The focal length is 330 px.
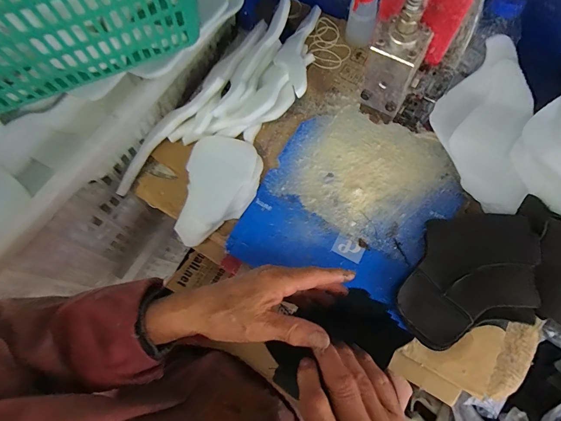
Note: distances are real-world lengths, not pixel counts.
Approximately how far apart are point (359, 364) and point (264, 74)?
48.4cm

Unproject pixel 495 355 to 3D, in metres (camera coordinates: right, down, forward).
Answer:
(0.307, 0.207, 0.446)

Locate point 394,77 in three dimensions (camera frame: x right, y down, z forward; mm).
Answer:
(87, -101, 243)

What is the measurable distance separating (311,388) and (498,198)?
1.228 feet

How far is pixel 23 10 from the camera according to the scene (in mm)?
314

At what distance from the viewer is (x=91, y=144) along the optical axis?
0.478 meters

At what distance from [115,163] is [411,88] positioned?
1.635 ft

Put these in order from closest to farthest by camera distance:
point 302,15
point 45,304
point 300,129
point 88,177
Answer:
point 45,304, point 88,177, point 300,129, point 302,15

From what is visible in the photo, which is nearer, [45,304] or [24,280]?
[45,304]

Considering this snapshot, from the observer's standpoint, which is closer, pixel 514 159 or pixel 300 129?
pixel 514 159

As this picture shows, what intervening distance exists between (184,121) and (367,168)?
0.315 metres

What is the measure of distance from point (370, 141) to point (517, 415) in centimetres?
61.4

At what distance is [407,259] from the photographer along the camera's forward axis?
48.3cm

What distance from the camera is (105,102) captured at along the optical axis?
1.734 feet

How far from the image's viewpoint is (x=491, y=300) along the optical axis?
0.419 metres

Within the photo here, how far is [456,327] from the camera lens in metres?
0.429

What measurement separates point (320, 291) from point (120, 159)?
1.404ft

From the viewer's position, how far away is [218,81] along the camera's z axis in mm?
540

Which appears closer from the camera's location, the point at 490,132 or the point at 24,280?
the point at 490,132

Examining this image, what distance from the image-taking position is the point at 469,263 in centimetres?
43.2

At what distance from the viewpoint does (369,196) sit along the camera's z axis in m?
0.515

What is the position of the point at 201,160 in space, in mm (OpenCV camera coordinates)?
(-122, -79, 524)

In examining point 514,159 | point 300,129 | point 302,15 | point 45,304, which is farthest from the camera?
point 302,15
